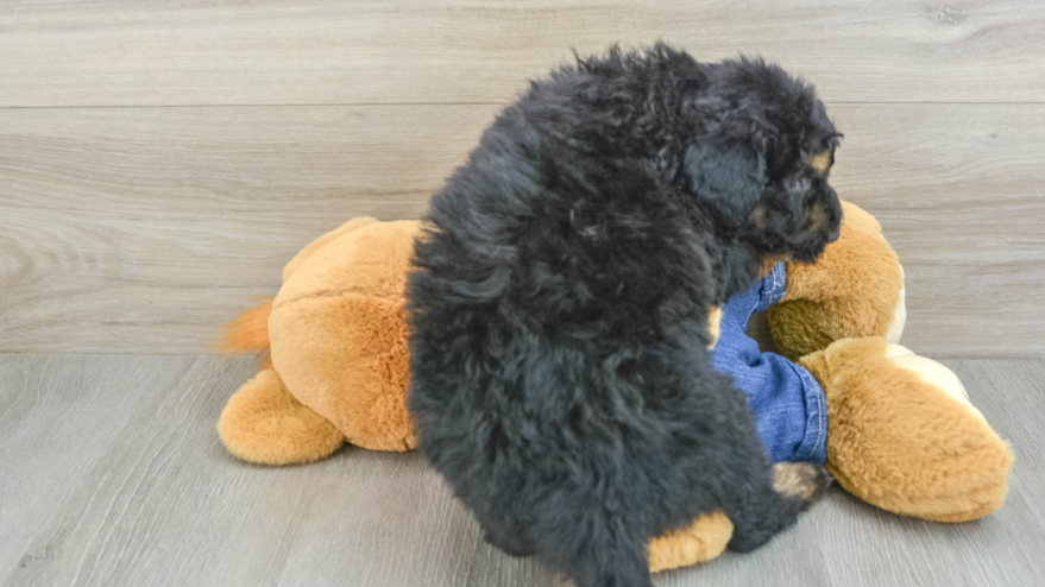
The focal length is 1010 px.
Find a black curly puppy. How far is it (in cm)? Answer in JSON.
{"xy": [614, 321], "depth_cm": 46.7}
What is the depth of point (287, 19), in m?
0.666
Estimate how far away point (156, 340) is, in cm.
77.7
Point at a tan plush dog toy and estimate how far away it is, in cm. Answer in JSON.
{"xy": [813, 328], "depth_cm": 66.3}
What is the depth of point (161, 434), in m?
0.680
